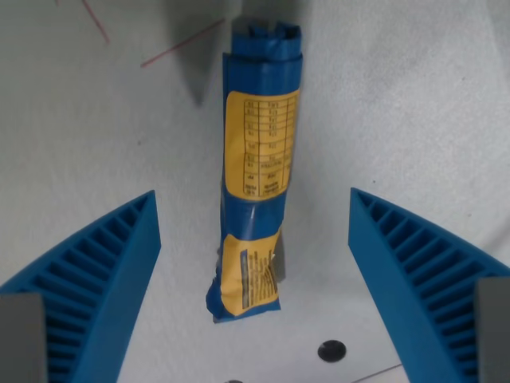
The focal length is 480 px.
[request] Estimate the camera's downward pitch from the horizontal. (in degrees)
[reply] 65°
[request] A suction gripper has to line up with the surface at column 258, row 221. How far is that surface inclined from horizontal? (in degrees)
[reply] 12°
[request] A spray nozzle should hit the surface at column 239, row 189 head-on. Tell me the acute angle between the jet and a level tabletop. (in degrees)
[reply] 60°
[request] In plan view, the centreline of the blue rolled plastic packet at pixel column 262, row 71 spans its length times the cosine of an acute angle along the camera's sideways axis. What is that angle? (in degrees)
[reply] 88°
